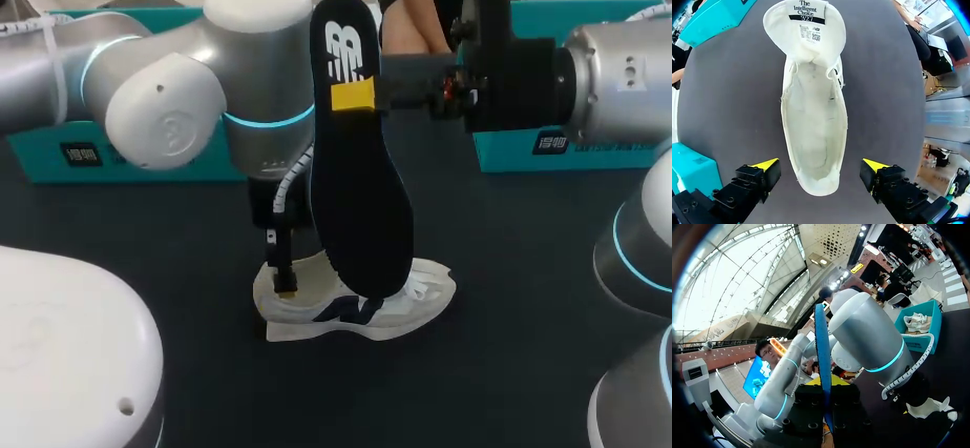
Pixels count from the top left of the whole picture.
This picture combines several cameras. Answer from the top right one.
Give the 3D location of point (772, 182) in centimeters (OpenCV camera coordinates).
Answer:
(-4.4, 6.2, 7.9)

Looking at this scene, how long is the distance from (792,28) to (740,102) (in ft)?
0.658

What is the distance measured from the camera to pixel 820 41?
10.5 centimetres

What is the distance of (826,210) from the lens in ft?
0.692

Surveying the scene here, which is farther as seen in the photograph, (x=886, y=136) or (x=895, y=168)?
(x=886, y=136)

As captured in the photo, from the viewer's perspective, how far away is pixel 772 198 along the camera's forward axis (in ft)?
0.648

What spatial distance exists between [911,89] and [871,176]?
1.051ft

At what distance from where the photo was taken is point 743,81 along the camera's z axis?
0.675 feet

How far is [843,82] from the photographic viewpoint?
0.756ft

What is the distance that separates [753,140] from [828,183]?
7.05 inches

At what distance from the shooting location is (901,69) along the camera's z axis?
0.254 metres

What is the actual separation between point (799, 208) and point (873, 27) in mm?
563

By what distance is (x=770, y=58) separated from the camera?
0.215 m

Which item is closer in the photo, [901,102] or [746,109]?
[746,109]

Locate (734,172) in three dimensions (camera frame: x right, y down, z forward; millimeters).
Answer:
(-221, 148, 189)

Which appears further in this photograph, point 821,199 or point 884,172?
point 821,199

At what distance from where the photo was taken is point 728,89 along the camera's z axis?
0.200m
